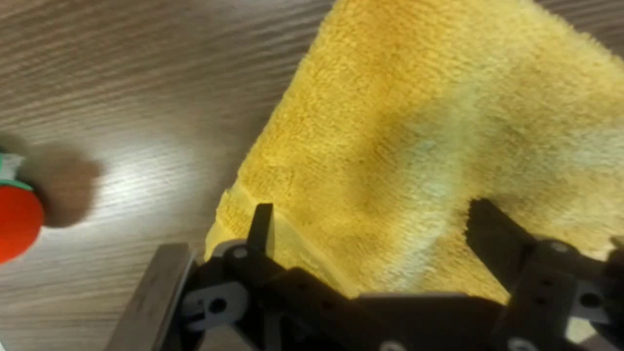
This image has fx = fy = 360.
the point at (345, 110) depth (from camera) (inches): 6.1
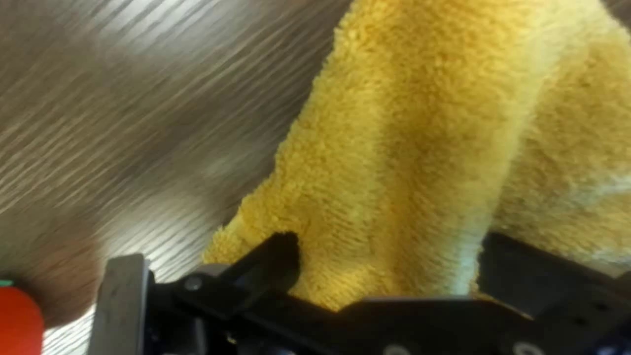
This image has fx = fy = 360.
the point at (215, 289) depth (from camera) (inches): 3.8
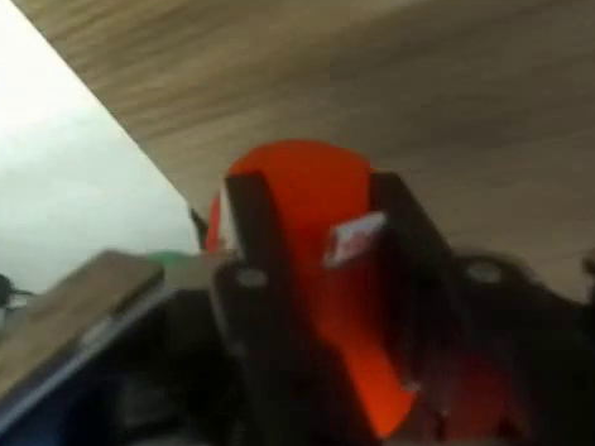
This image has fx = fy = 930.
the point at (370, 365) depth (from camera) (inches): 4.1
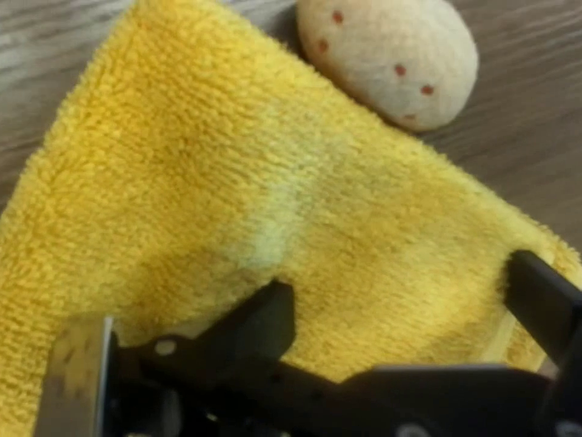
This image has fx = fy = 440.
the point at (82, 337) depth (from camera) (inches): 4.1
